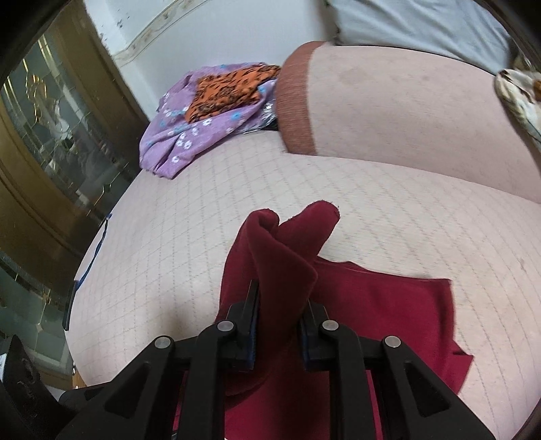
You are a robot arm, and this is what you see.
From this vantage point, how far off is the purple flowered cloth at pixel (189,135)? Use m. Approximately 0.459 m.
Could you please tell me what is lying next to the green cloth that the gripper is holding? The held cloth is dark red, not green.
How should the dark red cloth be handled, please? Please pinch a fold firmly and lift it slowly so it doesn't slip or snag.
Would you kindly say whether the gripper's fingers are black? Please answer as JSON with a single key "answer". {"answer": "yes"}
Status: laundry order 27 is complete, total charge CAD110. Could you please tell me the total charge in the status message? CAD110
How far away from the viewer does pixel (240,305) sit? Use m. It's roughly 0.091 m from the lens.
